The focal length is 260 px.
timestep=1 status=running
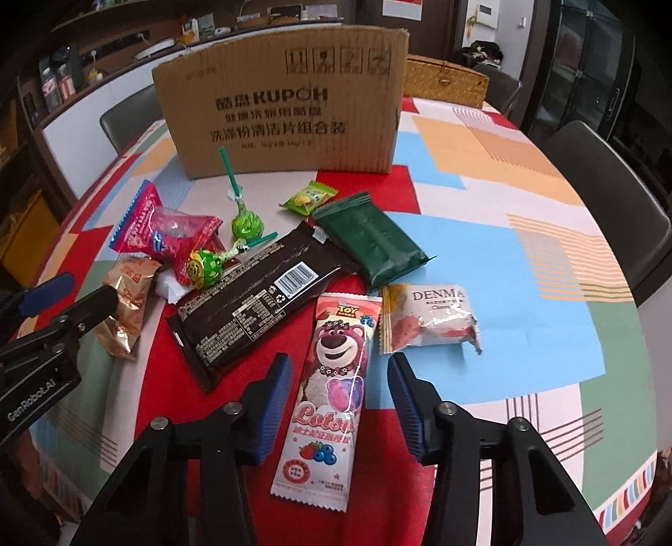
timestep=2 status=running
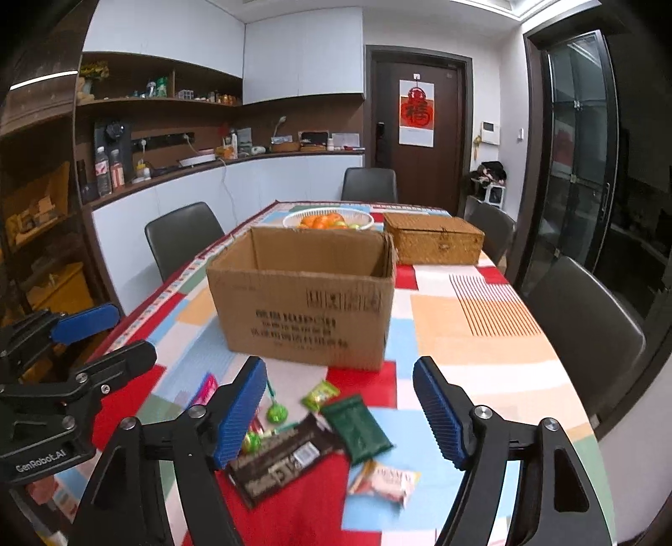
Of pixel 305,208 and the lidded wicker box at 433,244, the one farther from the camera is pixel 305,208.
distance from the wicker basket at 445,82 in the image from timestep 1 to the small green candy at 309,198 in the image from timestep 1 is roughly 19.1 inches
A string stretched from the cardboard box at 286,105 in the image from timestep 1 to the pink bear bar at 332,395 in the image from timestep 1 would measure 8.8 inches.
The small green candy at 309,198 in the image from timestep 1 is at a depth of 8.0 inches.
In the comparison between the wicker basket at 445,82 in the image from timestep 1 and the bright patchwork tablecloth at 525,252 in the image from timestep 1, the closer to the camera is the bright patchwork tablecloth.
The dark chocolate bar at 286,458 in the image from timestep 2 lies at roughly 8.7 inches from the camera.
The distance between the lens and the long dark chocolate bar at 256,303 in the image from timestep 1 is 5.9 inches.
